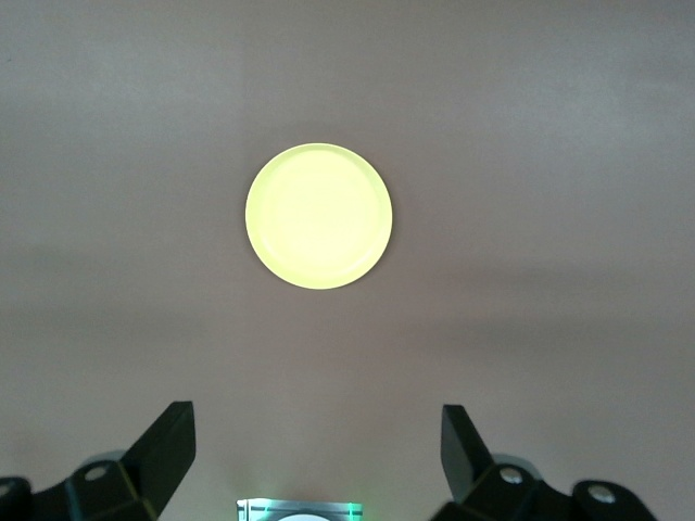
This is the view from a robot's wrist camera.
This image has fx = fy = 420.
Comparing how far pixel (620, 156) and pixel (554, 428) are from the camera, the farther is pixel (554, 428).
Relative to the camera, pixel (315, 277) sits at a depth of 56 centimetres.
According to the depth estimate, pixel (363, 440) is 63 centimetres from the camera.
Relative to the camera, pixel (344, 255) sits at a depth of 56 centimetres.
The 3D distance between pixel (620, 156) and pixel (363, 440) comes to 52 centimetres.
